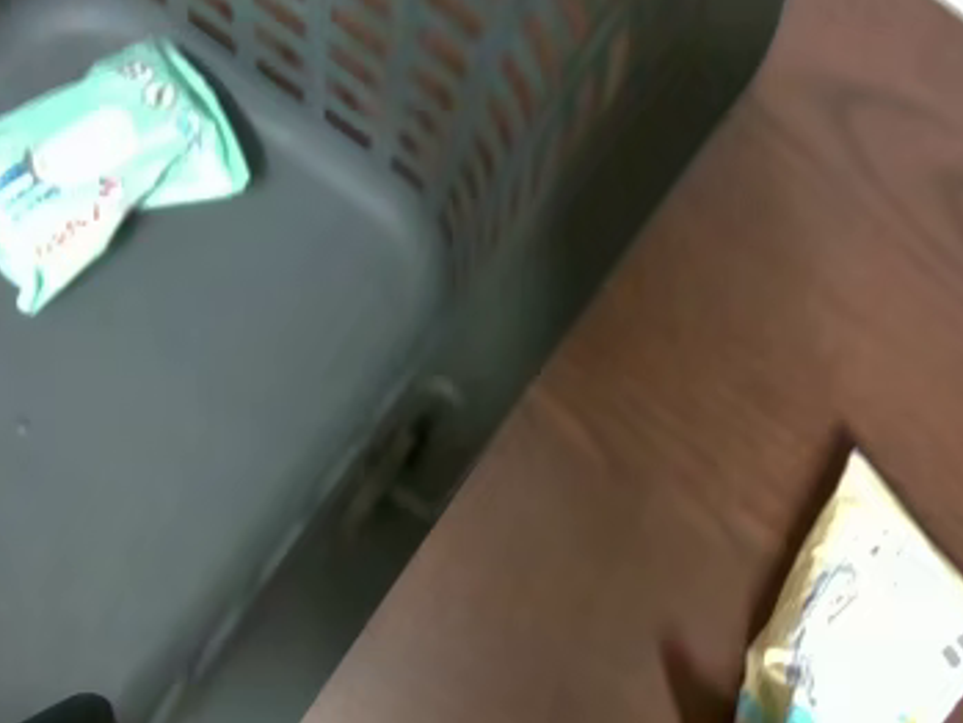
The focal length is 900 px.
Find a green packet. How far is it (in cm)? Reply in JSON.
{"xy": [114, 144], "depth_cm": 35.9}
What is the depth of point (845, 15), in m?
0.514
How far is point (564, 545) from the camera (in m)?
0.439
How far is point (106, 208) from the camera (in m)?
0.357
